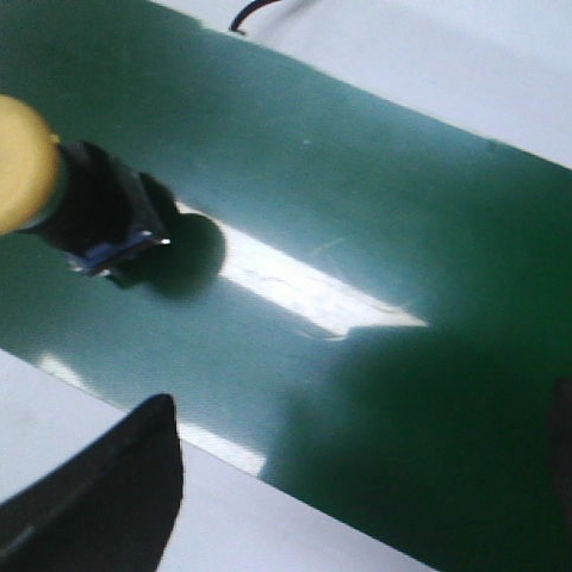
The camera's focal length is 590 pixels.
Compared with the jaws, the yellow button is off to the left.
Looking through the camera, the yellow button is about 4.6 inches away.
